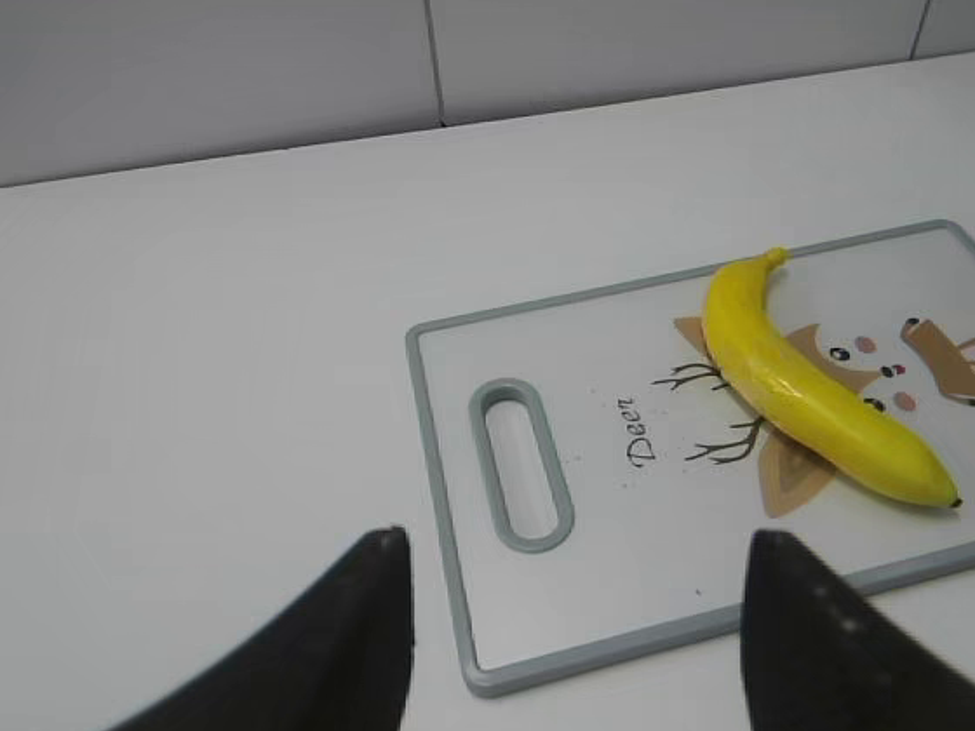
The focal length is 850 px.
<question>Toward the cutting board at (605, 479): must the banana shift left or right in the frame?</question>
<answer>Left.</answer>
<question>would the gripper's fingertips end up short of the banana after going 140 mm forward? Reply YES or NO.</question>
<answer>YES.</answer>
